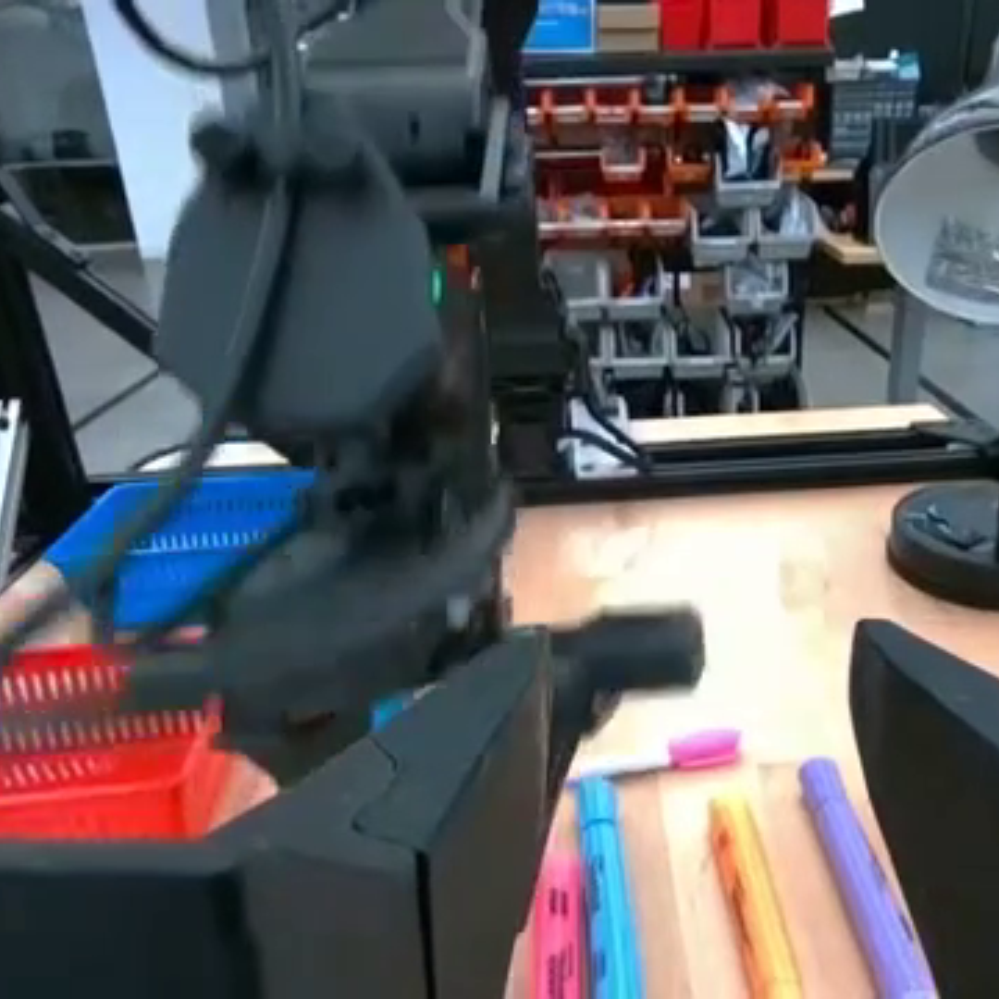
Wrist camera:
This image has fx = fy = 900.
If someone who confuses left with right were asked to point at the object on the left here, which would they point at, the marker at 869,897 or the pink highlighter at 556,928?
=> The marker
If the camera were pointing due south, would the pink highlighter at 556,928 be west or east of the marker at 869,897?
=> East
